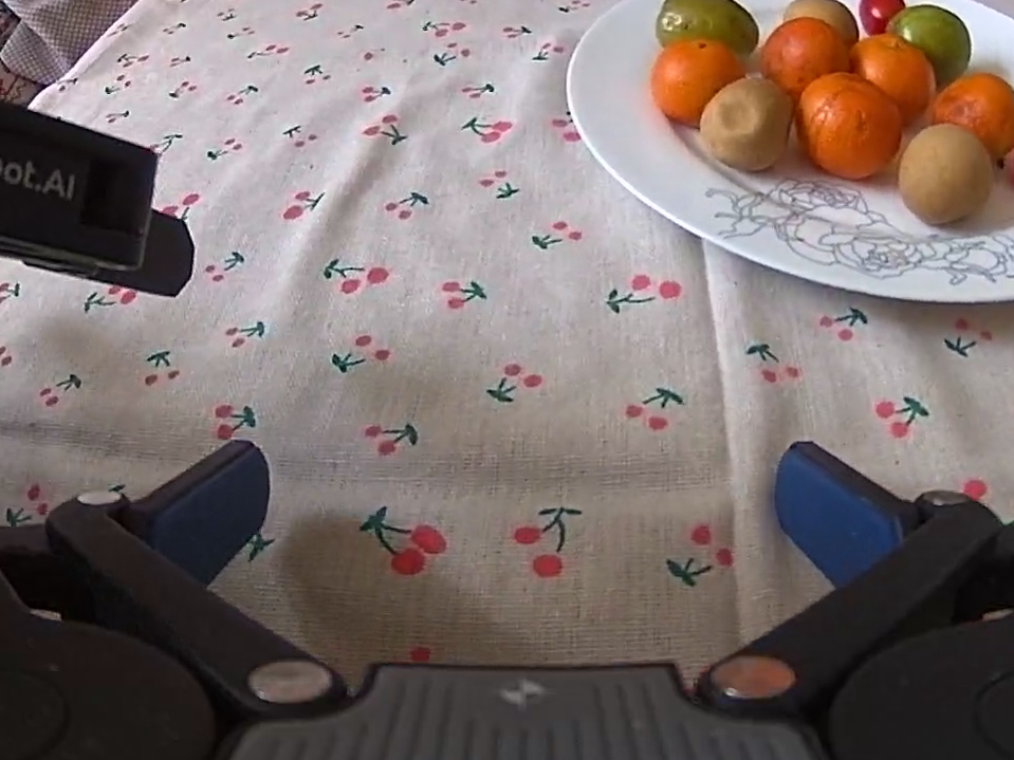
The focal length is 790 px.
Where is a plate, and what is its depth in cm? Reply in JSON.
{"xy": [839, 234], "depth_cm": 19.5}
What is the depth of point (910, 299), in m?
0.171
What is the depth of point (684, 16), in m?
0.258
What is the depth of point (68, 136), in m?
0.103
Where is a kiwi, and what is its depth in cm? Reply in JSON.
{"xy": [744, 124], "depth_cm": 21.1}
